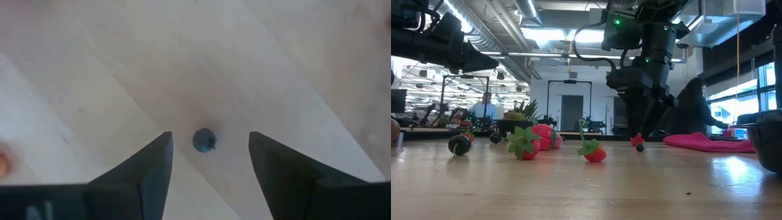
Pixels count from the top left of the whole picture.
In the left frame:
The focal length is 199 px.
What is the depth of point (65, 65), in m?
0.13
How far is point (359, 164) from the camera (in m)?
0.12
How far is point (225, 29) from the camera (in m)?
0.12
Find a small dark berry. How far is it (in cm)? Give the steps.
Location: (204, 140)
Edges: (198, 129), (209, 151)
Size in the image = √((209 − 198)² + (151 − 129)²) = 25 px
Physical size ≈ 1.5 cm
Depth = focal length × physical size / size in the image = 199 × 1.5 / 25 = 11.9 cm
